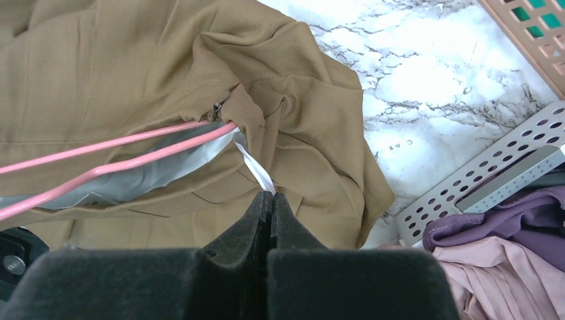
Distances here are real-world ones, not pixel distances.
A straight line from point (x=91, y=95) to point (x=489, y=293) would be 37.0cm long.
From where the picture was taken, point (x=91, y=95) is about 25.7cm away.
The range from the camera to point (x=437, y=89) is 28.3cm.
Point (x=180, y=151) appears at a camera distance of 19.1cm.
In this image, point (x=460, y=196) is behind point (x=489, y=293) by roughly 4.1cm.
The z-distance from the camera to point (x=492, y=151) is 28.0cm.
